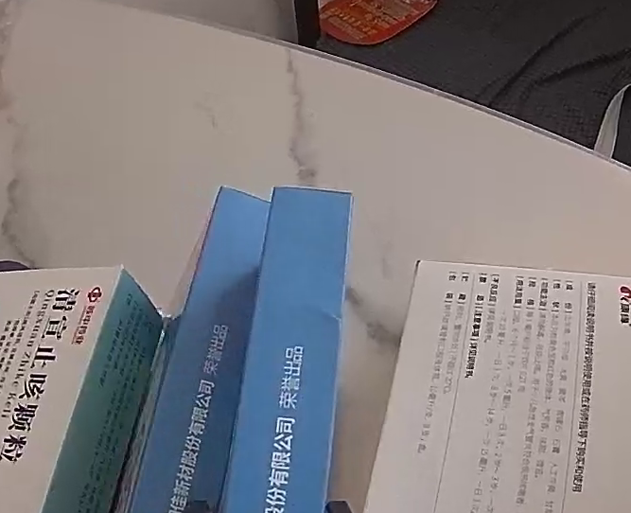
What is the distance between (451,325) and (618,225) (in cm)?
10.6

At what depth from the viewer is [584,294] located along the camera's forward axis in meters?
0.259

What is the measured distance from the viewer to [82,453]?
0.212 metres

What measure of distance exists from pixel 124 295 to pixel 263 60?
0.804 feet

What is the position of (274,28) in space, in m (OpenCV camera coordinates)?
(-0.052, -0.315, 0.942)

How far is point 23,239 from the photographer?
0.397 meters

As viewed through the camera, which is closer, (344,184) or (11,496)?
(11,496)

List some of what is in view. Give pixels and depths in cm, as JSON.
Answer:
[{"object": "flat white box", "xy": [515, 408], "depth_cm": 23.9}]

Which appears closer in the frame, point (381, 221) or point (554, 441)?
point (554, 441)

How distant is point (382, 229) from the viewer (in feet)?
1.104

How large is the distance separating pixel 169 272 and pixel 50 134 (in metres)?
0.174

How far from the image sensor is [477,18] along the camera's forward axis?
904 mm

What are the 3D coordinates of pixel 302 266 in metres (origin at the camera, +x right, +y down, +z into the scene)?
(-0.003, 0.002, 0.160)

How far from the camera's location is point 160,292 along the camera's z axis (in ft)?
1.133

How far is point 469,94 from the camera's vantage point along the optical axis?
0.815 metres

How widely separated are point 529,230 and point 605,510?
0.467 ft

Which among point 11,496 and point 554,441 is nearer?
point 11,496

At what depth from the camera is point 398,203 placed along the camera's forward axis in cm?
34.4
